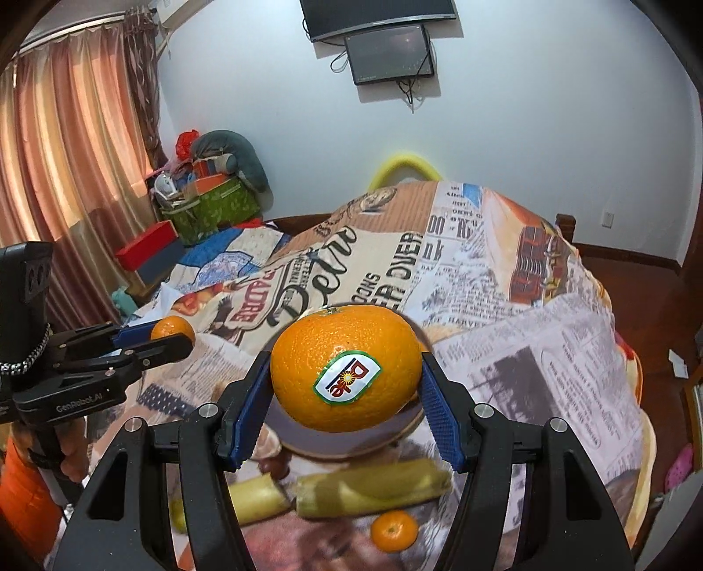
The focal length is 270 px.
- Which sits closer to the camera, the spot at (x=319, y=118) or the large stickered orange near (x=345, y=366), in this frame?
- the large stickered orange near (x=345, y=366)
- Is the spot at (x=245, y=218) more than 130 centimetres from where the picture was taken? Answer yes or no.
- yes
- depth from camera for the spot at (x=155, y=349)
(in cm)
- 14.8 centimetres
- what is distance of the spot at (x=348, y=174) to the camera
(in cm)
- 145.6 centimetres
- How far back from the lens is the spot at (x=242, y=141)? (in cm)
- 140.4 centimetres
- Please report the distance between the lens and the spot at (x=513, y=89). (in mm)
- 827 millimetres
